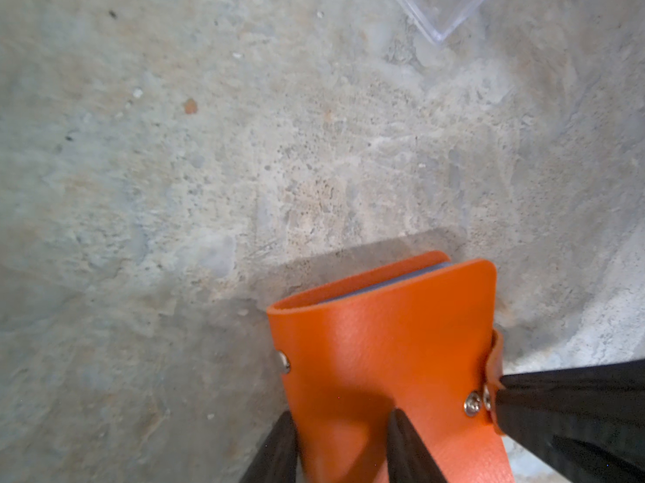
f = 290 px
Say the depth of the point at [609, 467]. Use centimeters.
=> 7.3
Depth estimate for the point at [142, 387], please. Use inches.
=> 3.3
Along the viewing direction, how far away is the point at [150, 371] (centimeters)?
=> 8.4
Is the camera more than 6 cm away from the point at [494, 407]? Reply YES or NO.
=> YES.
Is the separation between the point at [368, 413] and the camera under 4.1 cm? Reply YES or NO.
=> NO.
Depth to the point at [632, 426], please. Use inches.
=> 2.4
